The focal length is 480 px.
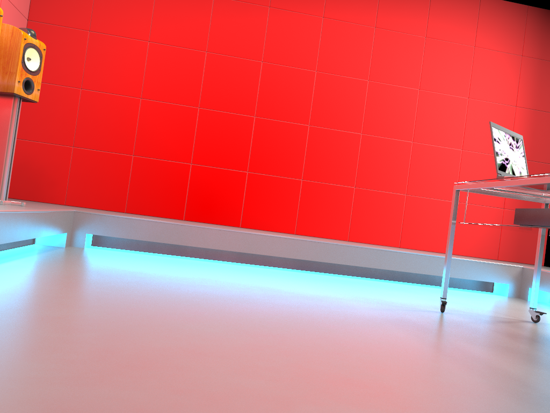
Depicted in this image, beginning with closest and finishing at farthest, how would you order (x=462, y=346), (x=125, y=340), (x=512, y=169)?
(x=125, y=340), (x=462, y=346), (x=512, y=169)

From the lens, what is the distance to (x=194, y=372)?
1.11 meters

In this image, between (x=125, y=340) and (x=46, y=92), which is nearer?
(x=125, y=340)

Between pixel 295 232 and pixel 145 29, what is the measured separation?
7.23 ft

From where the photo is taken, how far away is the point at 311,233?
14.2ft

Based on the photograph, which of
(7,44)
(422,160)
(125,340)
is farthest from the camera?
(422,160)

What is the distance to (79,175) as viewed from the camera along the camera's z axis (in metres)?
4.05

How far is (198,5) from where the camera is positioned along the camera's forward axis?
13.8ft

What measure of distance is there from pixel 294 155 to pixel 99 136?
1695 millimetres

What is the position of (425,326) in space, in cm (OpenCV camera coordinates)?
(65, 52, 205)

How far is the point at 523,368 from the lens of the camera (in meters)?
1.55

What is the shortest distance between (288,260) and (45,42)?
2.74 metres

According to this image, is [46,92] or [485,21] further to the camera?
[485,21]

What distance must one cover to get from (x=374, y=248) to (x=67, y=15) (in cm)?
320

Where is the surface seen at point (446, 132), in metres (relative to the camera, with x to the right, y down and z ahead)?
(1.63, -0.71, 4.52)

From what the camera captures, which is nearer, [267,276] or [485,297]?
[267,276]

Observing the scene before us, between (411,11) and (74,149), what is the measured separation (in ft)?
10.8

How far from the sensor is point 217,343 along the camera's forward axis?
1374mm

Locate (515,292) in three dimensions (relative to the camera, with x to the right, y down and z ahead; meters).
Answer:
(1.89, 0.68, 3.74)

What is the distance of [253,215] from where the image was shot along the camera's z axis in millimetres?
4257

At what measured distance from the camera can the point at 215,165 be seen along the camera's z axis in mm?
4214

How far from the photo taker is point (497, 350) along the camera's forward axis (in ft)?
5.80

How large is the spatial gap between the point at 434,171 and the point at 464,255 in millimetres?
858
